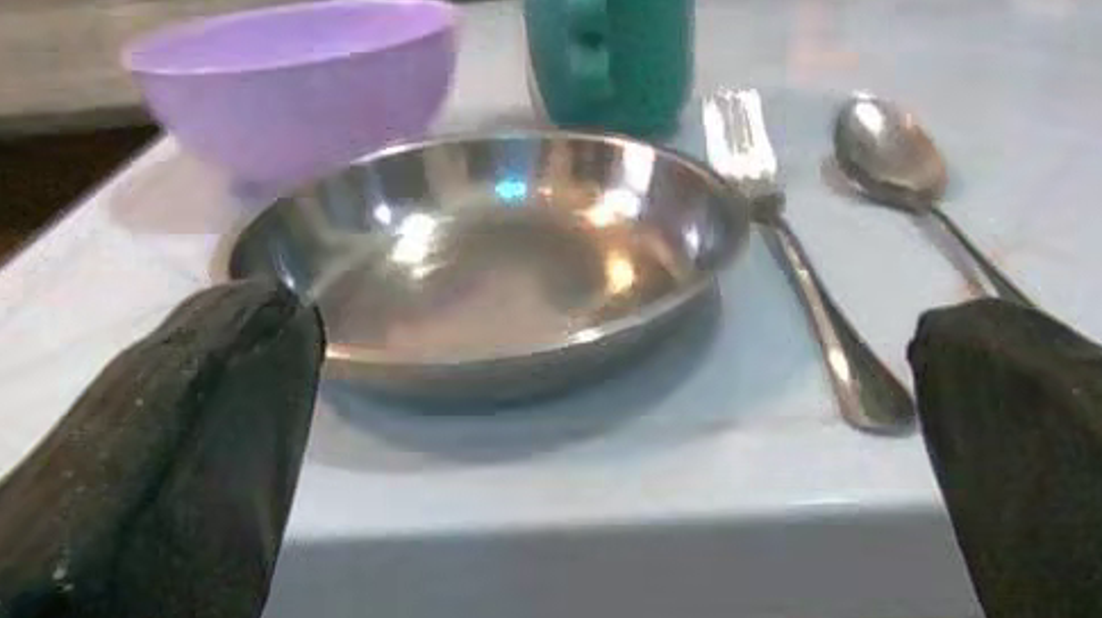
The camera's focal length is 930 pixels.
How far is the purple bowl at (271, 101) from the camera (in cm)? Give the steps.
Physical span ≈ 11.9 cm
Edge pixels: (158, 120), (452, 71)
Span in pixels = sqrt((452 - 158)^2 + (120 - 71)^2) = 298 px
Distance from the camera = focal length * physical span / span in pixels = 930 * 11.9 / 298 = 37.1 cm
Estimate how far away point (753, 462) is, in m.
0.219
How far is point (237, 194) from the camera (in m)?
0.407
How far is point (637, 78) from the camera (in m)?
0.384
